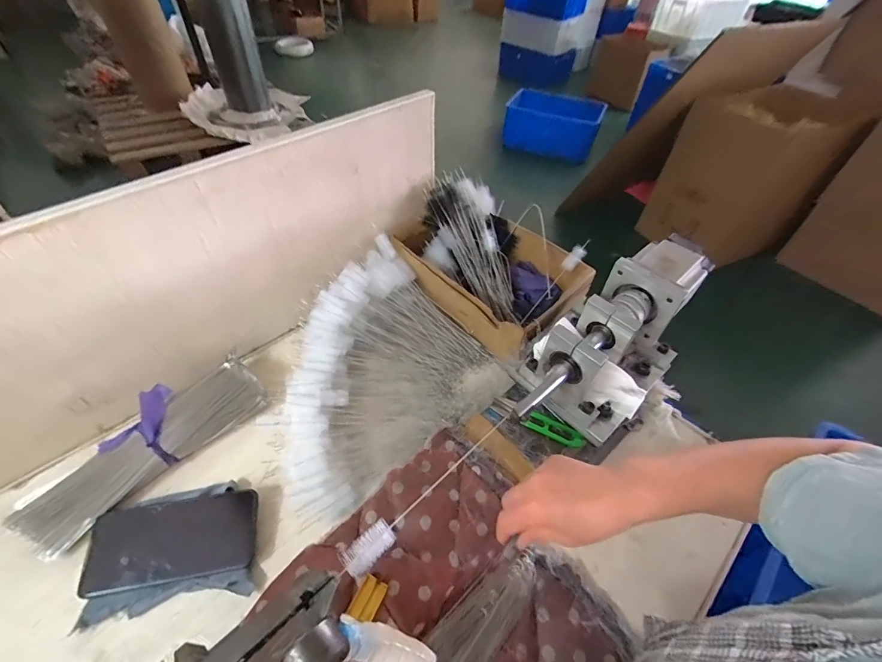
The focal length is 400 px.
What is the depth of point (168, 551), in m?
0.41
